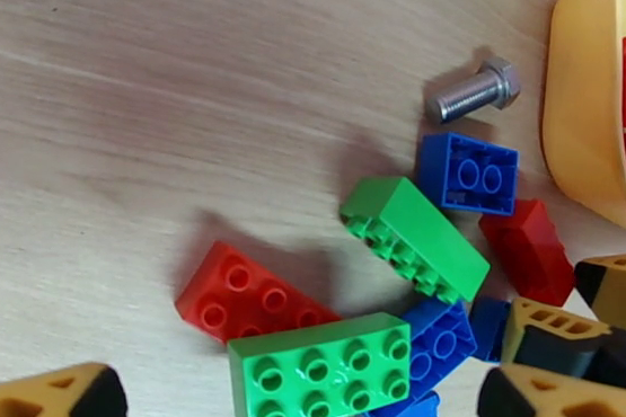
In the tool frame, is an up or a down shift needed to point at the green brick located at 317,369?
Down.
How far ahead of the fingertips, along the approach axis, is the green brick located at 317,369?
1.6 inches.
